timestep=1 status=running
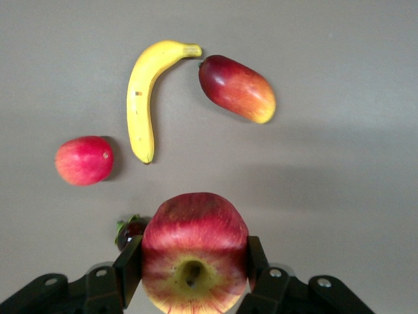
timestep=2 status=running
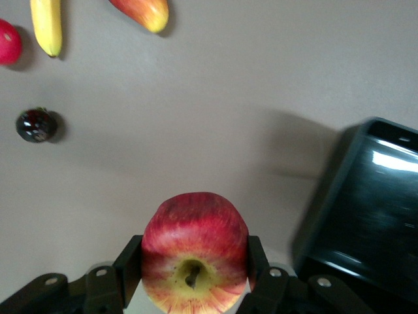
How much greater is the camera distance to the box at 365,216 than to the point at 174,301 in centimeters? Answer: 33.5 cm
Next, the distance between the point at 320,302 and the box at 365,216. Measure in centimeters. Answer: 45.0 cm
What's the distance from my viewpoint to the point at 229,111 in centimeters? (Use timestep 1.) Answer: 39.3 cm
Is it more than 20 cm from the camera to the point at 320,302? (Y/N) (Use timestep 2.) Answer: N
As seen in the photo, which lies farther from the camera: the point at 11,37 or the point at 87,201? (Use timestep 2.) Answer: The point at 87,201
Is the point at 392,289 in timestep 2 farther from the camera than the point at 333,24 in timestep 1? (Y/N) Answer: Y
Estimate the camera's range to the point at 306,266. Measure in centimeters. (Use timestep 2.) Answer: 49.9 cm
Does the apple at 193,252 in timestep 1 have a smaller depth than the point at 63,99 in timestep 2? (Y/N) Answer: Y
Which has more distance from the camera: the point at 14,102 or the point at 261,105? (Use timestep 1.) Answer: The point at 14,102
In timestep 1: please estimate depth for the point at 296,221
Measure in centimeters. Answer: 41.9 cm
